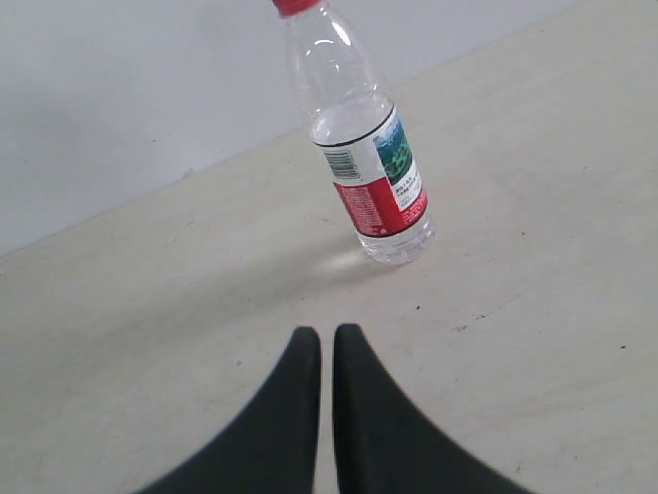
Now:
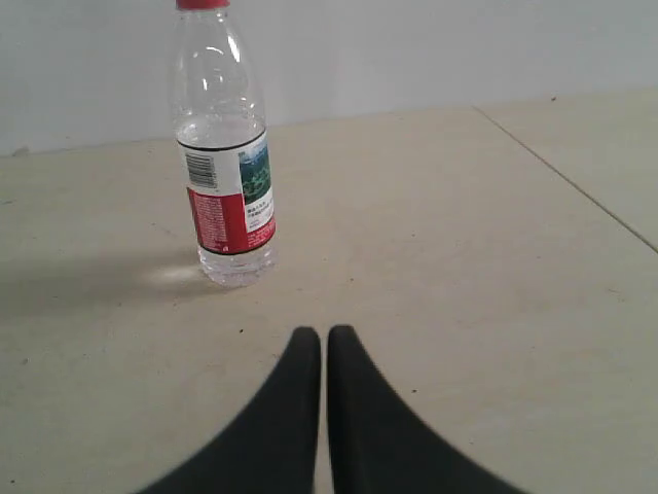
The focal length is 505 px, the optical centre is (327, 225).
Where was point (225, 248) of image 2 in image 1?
[383, 231]
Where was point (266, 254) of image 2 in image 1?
[425, 226]
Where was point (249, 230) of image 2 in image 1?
[401, 208]
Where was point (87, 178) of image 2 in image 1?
[247, 185]
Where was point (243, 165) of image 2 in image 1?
[380, 148]
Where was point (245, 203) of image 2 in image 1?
[391, 184]
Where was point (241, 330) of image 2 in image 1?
[417, 307]
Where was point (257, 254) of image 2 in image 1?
[416, 229]
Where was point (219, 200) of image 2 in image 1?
[365, 188]
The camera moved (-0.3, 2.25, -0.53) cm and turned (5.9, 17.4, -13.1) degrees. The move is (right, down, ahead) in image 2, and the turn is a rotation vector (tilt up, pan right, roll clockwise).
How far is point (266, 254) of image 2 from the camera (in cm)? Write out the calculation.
In image 1: (425, 226)
Lens distortion: small
With the camera's turn undone = (425, 226) rotated by (-5.9, -17.4, 13.1) degrees = (263, 282)
Parallax in y = 282 - 254 = 28 px
Pixels from centre = 282 - 225 = 57 px
Depth = (focal length × move down - pixels from centre × move ahead) / parallax = (505 × 2.25 - 57 × (-0.53)) / 28 = (1136.25 - (-30.21)) / 28 = 1166.46 / 28 = 41.7 cm
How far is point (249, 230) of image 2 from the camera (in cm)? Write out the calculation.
In image 1: (401, 208)
Lens distortion: small
With the camera's turn undone = (401, 208) rotated by (-5.9, -17.4, 13.1) degrees = (244, 260)
Parallax in y = 260 - 230 = 30 px
Pixels from centre = 260 - 225 = 35 px
Depth = (focal length × move down - pixels from centre × move ahead) / parallax = (505 × 2.25 - 35 × (-0.53)) / 30 = (1136.25 - (-18.55)) / 30 = 1154.8 / 30 = 38.5 cm
